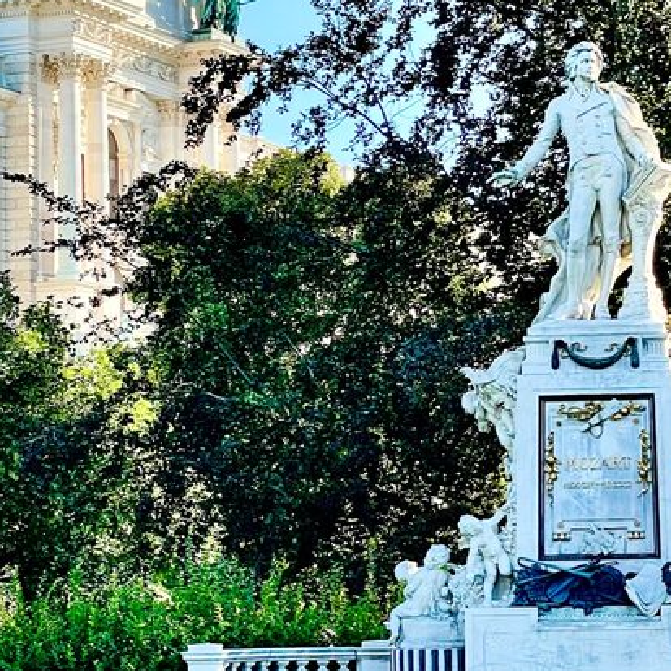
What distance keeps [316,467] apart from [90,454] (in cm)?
321

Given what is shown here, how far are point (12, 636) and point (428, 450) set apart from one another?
291 inches

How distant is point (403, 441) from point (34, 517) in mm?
5301

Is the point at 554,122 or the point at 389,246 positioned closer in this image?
the point at 554,122

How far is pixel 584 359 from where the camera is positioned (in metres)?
21.0

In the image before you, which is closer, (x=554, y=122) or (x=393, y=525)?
(x=554, y=122)

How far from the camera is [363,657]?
22572mm

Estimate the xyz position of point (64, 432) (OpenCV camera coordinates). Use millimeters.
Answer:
(-3374, 1212, 33748)

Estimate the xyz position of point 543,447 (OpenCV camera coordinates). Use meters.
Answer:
(1.61, 0.87, 20.93)

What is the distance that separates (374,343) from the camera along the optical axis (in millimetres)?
31654

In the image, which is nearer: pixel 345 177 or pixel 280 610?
pixel 280 610

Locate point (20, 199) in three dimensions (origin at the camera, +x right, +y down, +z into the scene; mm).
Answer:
(-9163, -3968, 78885)

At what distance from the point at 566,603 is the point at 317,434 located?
458 inches

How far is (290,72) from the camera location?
32.0 metres

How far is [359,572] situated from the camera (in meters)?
32.0

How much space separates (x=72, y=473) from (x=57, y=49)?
46.8 meters

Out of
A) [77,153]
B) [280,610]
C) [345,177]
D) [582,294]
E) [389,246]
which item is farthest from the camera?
[77,153]

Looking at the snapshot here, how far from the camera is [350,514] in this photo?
32291mm

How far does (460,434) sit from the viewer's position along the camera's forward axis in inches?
1215

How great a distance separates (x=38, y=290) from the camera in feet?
253

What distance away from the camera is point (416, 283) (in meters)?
31.6

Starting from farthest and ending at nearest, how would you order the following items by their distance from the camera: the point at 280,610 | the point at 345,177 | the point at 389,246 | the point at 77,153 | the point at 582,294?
the point at 77,153 → the point at 345,177 → the point at 389,246 → the point at 280,610 → the point at 582,294

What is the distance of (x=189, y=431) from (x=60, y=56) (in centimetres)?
4642
